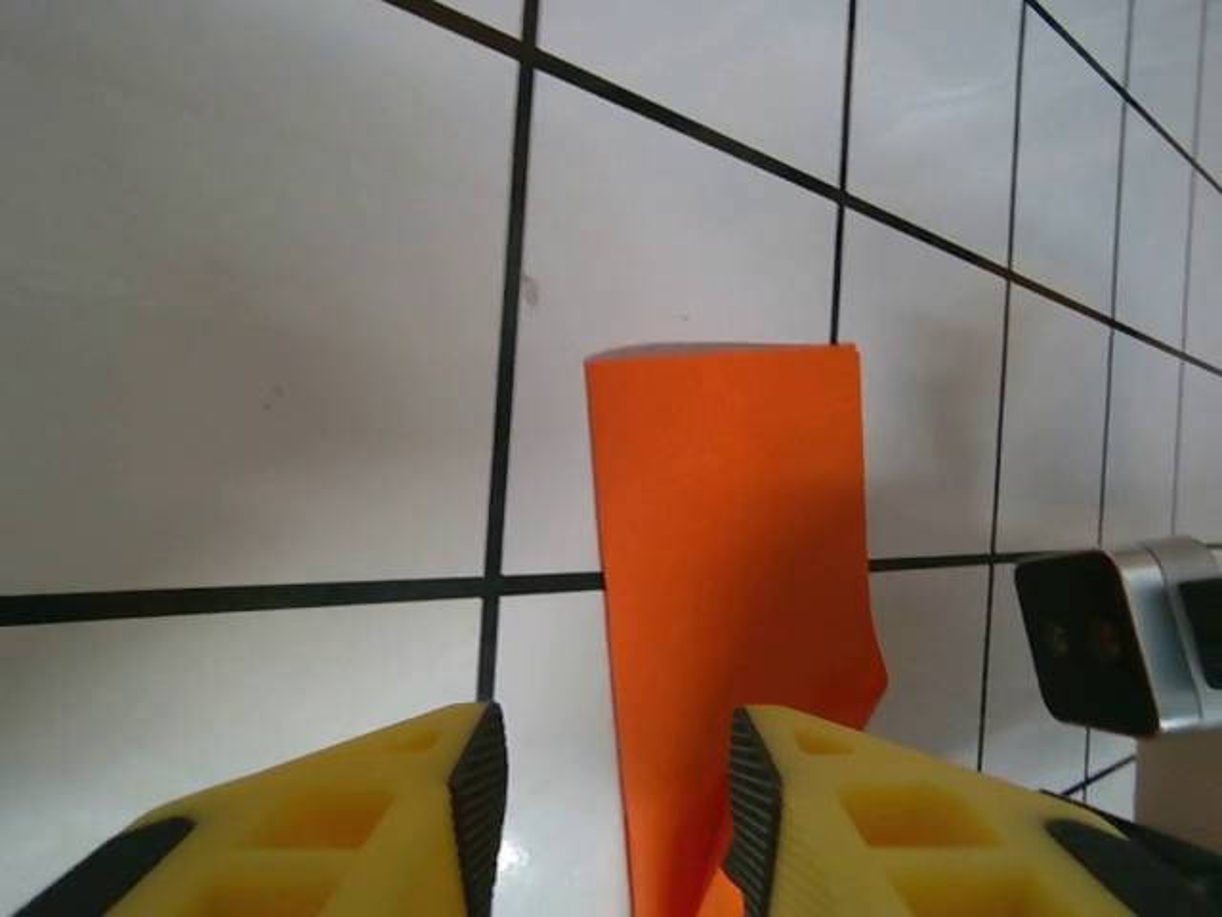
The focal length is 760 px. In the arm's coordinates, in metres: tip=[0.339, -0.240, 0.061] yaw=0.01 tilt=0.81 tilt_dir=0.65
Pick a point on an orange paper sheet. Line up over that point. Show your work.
Orange paper sheet: pixel (728, 447)
Spot straight below the gripper: (428, 654)
Gap right in the image ≈ 0.075 m
Gap up in the image ≈ 0.036 m
Image right, in the arm's axes = (cos(yaw), sin(yaw)) = (cos(0.01), sin(0.01)) = (1.000, 0.010)
Image up, in the arm's axes = (-sin(yaw), cos(yaw)) = (-0.010, 1.000)
Move = gap right · image right + gap up · image up = 0.075 · (1.000, 0.010) + 0.036 · (-0.010, 1.000) = (0.075, 0.037) m
Target = tip + move = (0.339, -0.240) + (0.075, 0.037) = (0.414, -0.203) m
Length of the move = √(0.075² + 0.037²) = 0.084 m
Lined up before moving (within 0.02 m)? 0.084 ≥ 0.02, so no
